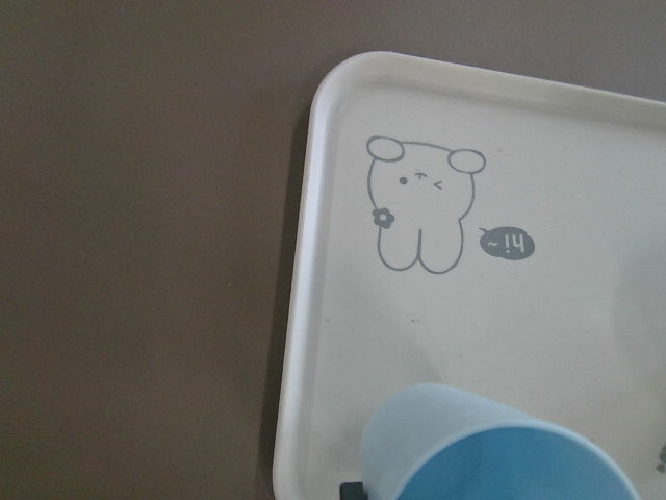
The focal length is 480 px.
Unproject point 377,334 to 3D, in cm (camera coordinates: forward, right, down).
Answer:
(22.4, 2.0, 3.8)

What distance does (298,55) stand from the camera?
23.2 centimetres

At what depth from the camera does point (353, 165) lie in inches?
9.04

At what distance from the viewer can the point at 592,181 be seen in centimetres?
24.9

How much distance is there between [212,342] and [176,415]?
0.034m

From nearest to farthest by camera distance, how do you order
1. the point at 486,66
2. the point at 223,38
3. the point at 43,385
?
the point at 43,385 < the point at 223,38 < the point at 486,66

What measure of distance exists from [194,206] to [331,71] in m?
0.088

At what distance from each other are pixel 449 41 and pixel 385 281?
127 mm

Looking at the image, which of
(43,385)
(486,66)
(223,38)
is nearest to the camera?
(43,385)

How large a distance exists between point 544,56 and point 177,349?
0.766ft

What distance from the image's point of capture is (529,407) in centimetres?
23.2

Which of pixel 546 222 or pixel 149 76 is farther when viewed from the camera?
pixel 546 222

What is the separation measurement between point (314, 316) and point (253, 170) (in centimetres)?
7.3

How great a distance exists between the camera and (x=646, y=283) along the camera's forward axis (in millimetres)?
248

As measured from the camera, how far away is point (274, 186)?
224 millimetres

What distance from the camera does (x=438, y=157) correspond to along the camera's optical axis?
0.776ft

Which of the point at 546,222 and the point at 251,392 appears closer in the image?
the point at 251,392

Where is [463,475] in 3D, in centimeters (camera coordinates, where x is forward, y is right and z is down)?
(21.3, 5.7, 9.8)

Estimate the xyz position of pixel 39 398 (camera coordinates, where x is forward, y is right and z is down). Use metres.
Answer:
(0.200, -0.122, 0.060)

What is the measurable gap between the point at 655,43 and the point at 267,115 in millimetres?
217

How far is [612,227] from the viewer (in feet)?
0.814

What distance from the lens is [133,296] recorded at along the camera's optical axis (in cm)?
21.0

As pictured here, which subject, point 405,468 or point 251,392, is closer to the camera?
point 405,468
